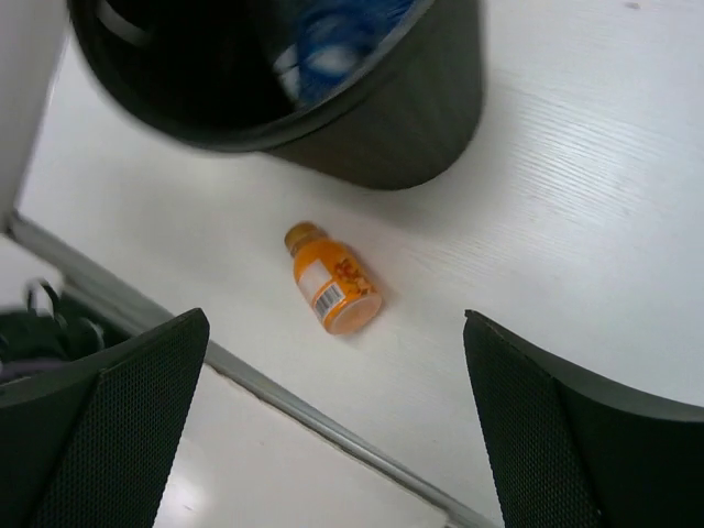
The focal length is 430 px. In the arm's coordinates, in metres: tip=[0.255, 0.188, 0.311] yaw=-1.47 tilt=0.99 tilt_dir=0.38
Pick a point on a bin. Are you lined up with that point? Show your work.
Bin: at (397, 123)
Where the gripper would land if lowered vertically: (462, 300)
Gap right in the image: about -0.008 m
Gap up in the image: about 0.106 m
Image right, in the arm's axes = (cos(yaw), sin(yaw)) = (cos(-1.47), sin(-1.47)) = (0.101, -0.995)
Image up, in the arm's axes = (-sin(yaw), cos(yaw)) = (0.995, 0.101)
Move = gap right * image right + gap up * image up = -0.008 * (0.101, -0.995) + 0.106 * (0.995, 0.101) = (0.105, 0.019) m
New position = tip + move = (0.255, 0.188) + (0.105, 0.019) = (0.360, 0.207) m
Length of the move = sqrt(0.105^2 + 0.019^2) = 0.107 m
Lined up (within 0.02 m)? 0.107 >= 0.02, so no
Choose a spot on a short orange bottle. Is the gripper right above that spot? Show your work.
Short orange bottle: at (336, 286)
Where the gripper would land if lowered vertically: (462, 300)
Gap right in the image: about -0.103 m
Gap up in the image: about 0.012 m
Image right, in the arm's axes = (cos(yaw), sin(yaw)) = (cos(-1.47), sin(-1.47)) = (0.101, -0.995)
Image up, in the arm's axes = (-sin(yaw), cos(yaw)) = (0.995, 0.101)
Move = gap right * image right + gap up * image up = -0.103 * (0.101, -0.995) + 0.012 * (0.995, 0.101) = (0.002, 0.104) m
New position = tip + move = (0.255, 0.188) + (0.002, 0.104) = (0.257, 0.292) m
Length of the move = sqrt(0.002^2 + 0.104^2) = 0.104 m
Lined up (within 0.02 m)? 0.104 >= 0.02, so no
